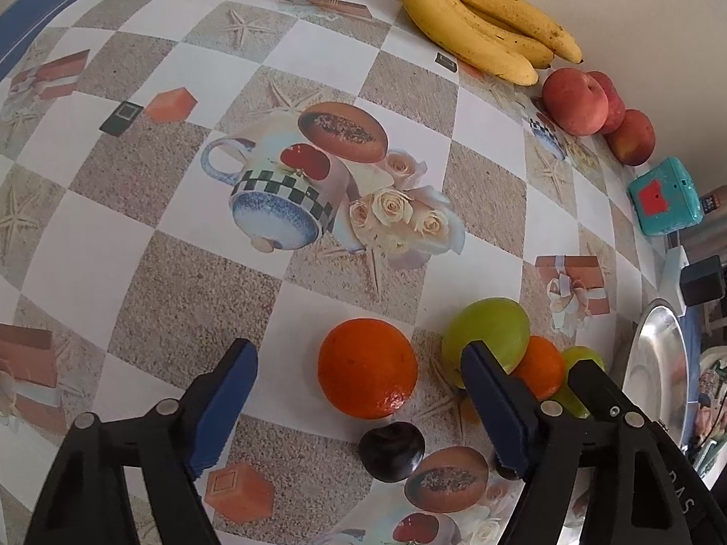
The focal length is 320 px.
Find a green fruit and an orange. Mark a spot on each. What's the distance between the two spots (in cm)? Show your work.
Green fruit: pixel (499, 322), depth ≈ 12.8 cm
Orange: pixel (366, 373), depth ≈ 10.5 cm
Gap across the image ≈ 6.0 cm
Depth gap = 12.8 - 10.5 = 2.3 cm
Distance = sqrt(gap across the image^2 + depth gap^2) = sqrt(6.0^2 + 2.3^2) = 6.4 cm
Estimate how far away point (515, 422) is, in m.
0.068
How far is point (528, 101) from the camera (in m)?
0.254
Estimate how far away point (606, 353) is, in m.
0.191
